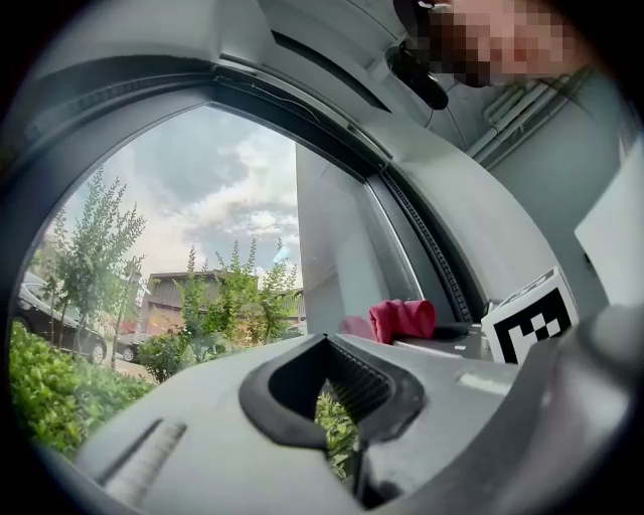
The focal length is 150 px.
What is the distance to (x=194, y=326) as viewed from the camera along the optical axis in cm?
159.0

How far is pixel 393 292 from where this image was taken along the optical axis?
446 millimetres

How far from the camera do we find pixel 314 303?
0.902 meters

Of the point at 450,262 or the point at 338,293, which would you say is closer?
the point at 450,262

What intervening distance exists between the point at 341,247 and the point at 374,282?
0.288 meters

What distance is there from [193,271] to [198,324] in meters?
0.740

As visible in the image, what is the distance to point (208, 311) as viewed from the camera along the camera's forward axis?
173.9 centimetres

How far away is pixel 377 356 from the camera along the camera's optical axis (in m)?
0.072

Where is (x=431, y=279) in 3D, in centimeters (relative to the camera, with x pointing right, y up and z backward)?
(27.2, -5.5, -33.5)

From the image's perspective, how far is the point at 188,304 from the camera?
1623 millimetres

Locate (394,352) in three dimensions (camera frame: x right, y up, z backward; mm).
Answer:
(41, -55, -75)

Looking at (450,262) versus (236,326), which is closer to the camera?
(450,262)

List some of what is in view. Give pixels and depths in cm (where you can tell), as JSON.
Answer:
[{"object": "glass", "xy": [191, 261]}, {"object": "red cloth", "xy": [403, 319], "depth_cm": 17.2}]

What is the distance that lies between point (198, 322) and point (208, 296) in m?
0.396

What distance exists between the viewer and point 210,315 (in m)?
1.735

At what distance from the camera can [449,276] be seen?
30.5 cm

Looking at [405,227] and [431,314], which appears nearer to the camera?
[431,314]

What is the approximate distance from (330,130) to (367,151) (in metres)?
0.175
